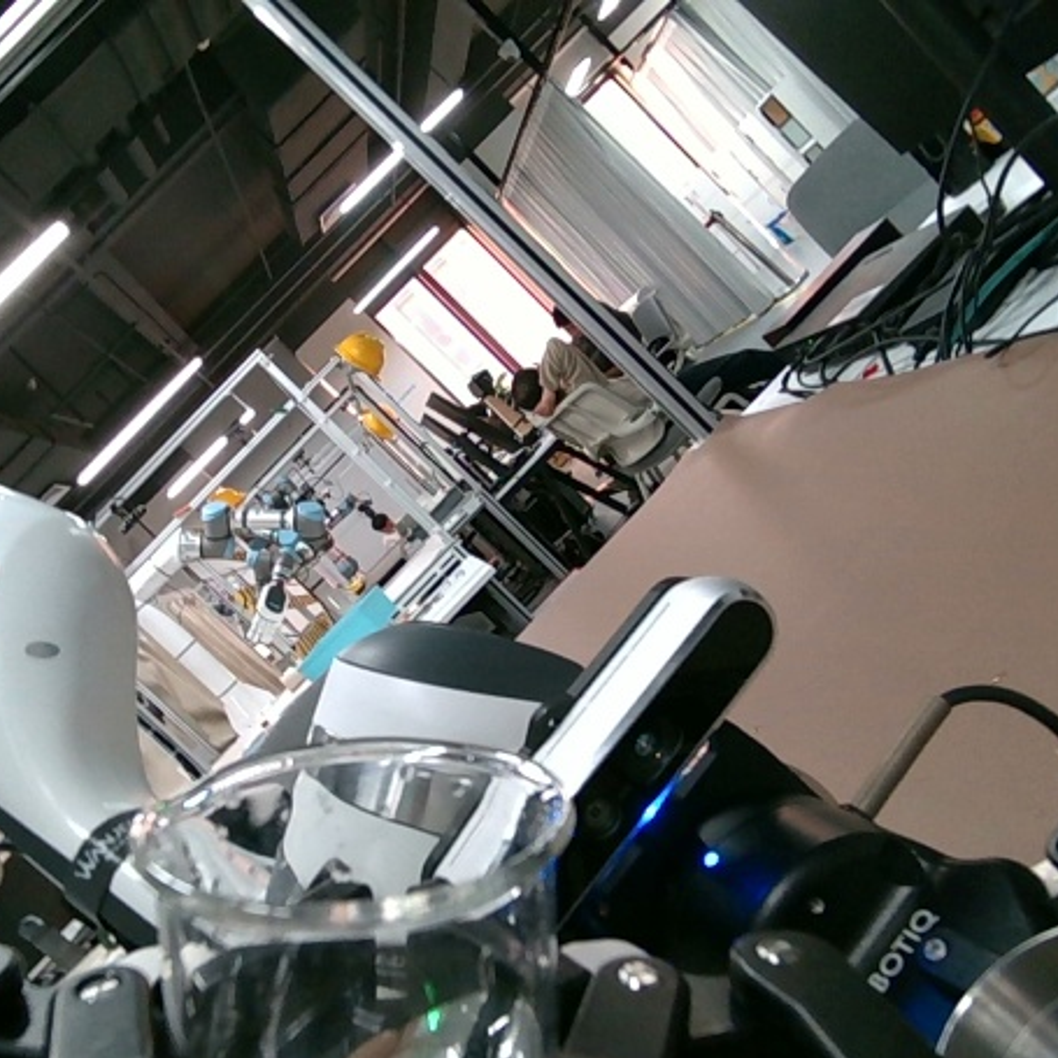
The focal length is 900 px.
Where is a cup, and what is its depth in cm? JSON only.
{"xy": [354, 908], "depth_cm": 9.7}
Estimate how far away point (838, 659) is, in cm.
58.2
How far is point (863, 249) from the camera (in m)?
1.285
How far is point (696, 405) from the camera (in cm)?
136.7
